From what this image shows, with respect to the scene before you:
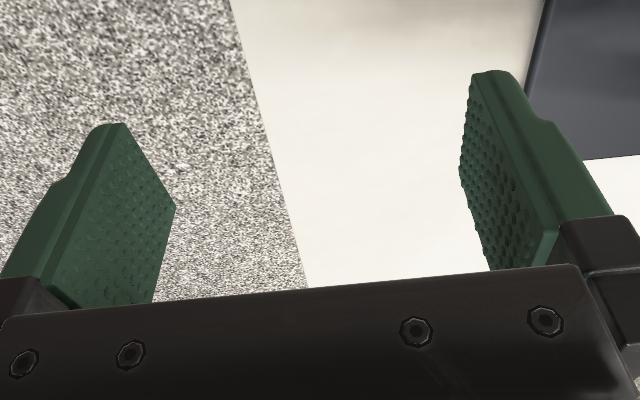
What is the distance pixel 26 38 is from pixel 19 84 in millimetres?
160

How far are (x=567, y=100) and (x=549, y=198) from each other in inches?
14.35

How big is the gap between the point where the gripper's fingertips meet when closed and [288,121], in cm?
28.9

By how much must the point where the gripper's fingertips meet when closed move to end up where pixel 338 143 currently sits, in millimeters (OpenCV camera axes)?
(24, -41, 303)

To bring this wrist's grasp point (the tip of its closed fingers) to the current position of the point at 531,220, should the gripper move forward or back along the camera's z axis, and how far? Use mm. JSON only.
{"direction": "back", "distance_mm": 48}

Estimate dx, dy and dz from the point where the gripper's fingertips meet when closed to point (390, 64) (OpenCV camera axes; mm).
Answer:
(66, -101, 240)

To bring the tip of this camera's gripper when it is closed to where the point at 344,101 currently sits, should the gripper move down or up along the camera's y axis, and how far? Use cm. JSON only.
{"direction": "up", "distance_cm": 7.5}

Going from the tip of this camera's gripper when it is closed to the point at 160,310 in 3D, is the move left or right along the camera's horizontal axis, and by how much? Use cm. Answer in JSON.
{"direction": "left", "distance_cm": 2.1}

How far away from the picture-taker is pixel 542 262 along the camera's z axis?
85mm

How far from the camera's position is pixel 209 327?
0.220ft

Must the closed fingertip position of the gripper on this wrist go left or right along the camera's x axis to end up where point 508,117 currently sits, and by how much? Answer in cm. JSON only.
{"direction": "right", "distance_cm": 4.8}

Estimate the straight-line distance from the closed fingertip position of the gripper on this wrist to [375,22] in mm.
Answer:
253

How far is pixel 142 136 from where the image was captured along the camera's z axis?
53.50 inches

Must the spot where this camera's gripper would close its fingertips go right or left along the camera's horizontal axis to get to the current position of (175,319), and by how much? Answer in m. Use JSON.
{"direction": "left", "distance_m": 0.018}

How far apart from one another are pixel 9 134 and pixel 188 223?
2.088 ft

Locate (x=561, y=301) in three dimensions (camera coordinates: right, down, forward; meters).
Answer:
(0.034, 0.014, 0.061)

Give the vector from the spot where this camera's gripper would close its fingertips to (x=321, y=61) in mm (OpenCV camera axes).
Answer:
(6, -103, 237)

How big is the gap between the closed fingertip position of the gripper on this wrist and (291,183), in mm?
343

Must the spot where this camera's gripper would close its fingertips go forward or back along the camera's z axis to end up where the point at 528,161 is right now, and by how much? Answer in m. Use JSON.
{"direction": "back", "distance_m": 0.042}

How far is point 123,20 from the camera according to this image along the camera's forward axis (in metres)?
1.091
